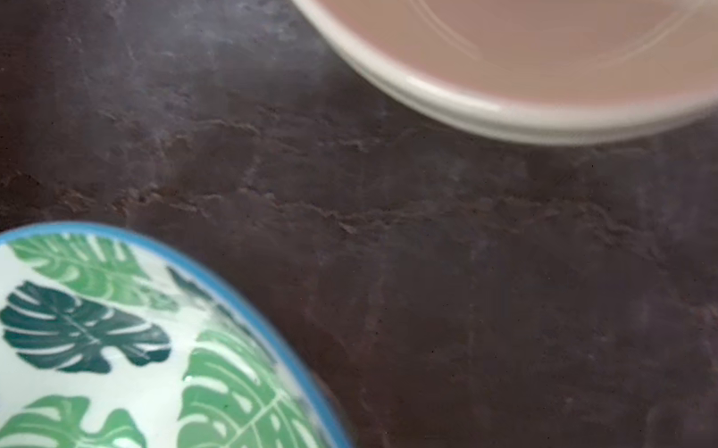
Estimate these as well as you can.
the spot at pixel (x=275, y=230) range from camera = 15.5 cm
the spot at pixel (x=14, y=54) vs the spot at pixel (x=330, y=223) nearer = The spot at pixel (x=330, y=223)
camera-to-spot at pixel (x=121, y=405) distance = 13.8 cm
viewer distance to the spot at pixel (x=94, y=295) = 11.9 cm
the spot at pixel (x=56, y=131) camera range = 17.2 cm
measured depth of the spot at pixel (x=309, y=125) = 15.6 cm
